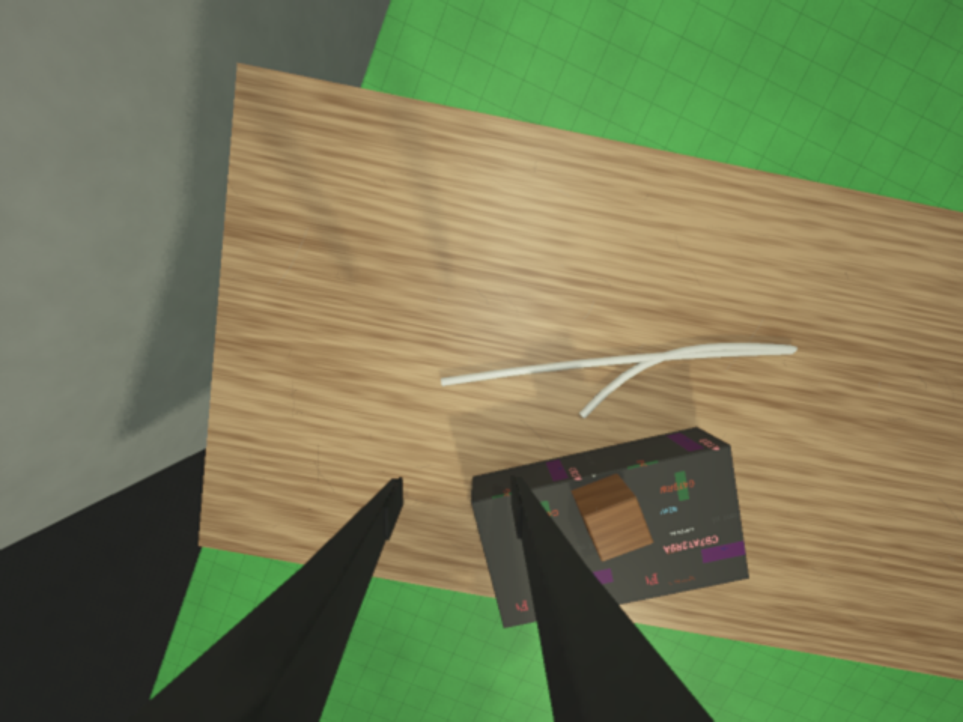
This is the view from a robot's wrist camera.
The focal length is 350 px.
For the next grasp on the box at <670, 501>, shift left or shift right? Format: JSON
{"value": "right"}
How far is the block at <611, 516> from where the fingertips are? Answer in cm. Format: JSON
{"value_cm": 7.9}
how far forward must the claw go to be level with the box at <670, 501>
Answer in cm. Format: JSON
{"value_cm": 3.8}
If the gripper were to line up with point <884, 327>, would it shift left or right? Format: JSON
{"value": "right"}
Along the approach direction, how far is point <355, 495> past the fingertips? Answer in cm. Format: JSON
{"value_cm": 7.3}
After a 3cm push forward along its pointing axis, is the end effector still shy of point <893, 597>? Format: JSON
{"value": true}
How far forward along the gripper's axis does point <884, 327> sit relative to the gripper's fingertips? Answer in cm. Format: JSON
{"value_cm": 6.6}
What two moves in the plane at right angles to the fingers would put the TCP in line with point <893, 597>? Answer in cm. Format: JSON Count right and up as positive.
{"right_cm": 29.8, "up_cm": -11.7}
